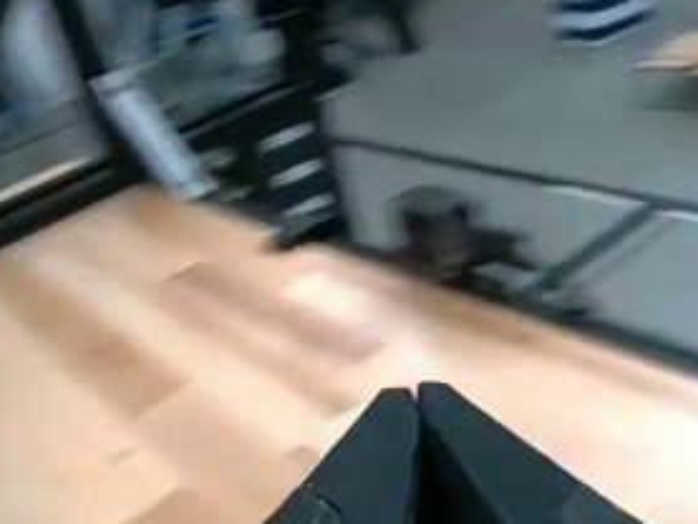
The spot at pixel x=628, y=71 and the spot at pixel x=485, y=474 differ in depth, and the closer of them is the spot at pixel x=485, y=474.
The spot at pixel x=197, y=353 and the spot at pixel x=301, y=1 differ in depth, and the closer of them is the spot at pixel x=197, y=353.
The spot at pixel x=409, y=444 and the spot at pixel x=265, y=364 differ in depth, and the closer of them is the spot at pixel x=409, y=444.
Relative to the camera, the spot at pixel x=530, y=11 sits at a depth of 464.6 centimeters.
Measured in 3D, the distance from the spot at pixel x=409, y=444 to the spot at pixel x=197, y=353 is 41.8 centimeters.
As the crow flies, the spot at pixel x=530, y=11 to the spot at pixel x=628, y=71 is 141.2 centimeters.
